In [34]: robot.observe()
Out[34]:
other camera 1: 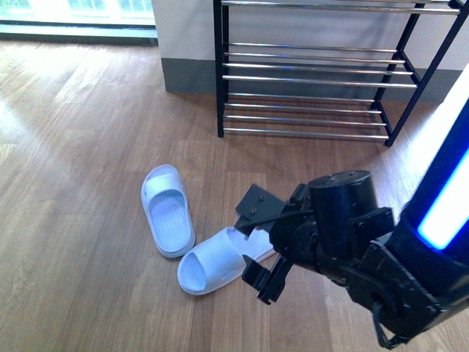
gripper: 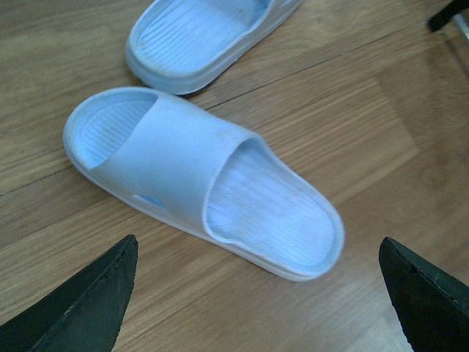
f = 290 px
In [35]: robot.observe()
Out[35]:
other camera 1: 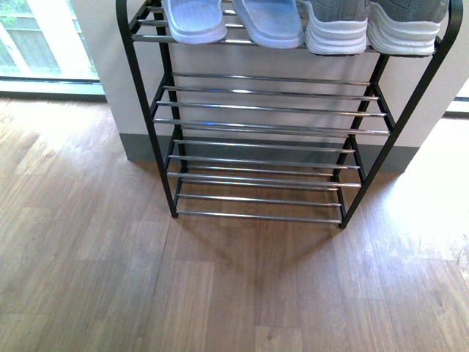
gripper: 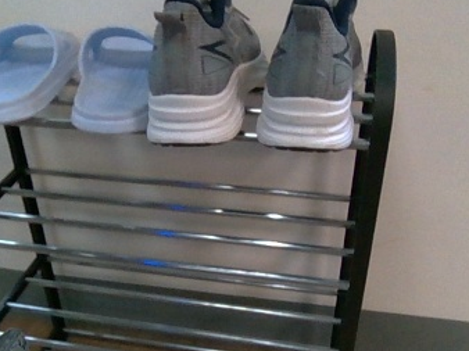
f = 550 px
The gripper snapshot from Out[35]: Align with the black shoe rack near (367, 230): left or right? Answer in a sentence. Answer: The black shoe rack near (367, 230) is positioned to the gripper's right.
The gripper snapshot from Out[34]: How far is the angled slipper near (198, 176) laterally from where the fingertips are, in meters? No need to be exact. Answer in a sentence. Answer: Compared with the fingertips, the angled slipper near (198, 176) sits off to the side by 0.03 m to the left.
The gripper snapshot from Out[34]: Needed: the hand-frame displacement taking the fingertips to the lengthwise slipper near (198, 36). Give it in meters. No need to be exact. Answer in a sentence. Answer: The move that takes the tool tip to the lengthwise slipper near (198, 36), in its own frame, is 0.04 m to the left, 0.05 m up and 0.21 m forward.
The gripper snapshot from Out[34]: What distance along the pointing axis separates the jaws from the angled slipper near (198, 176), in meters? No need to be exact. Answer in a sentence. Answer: Moving straight along its axis, the tool tip reaches the level of the angled slipper near (198, 176) after 0.08 m.
